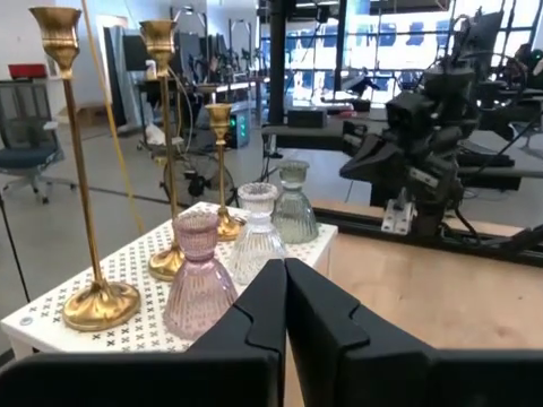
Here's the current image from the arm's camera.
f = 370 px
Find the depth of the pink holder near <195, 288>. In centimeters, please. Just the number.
28.7
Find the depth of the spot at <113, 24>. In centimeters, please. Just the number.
499.1
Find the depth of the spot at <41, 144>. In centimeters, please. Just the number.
335.0
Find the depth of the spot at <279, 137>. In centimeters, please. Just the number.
114.7
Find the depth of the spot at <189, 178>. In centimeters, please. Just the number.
263.5
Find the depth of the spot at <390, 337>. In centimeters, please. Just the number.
6.3
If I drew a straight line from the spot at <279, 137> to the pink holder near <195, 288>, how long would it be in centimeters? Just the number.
90.6
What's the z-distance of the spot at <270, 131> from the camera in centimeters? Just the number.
114.8
